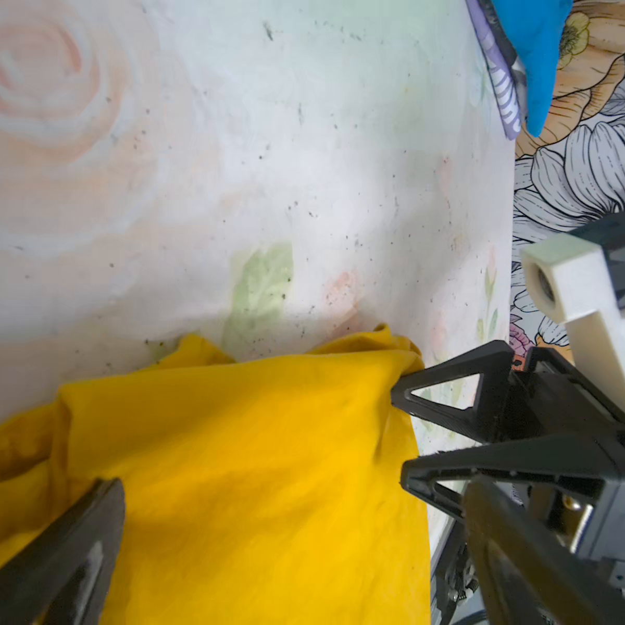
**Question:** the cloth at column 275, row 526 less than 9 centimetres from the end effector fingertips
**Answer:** Yes.

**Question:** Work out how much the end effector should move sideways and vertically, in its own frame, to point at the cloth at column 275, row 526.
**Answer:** 0.6 centimetres left; 3.6 centimetres down.

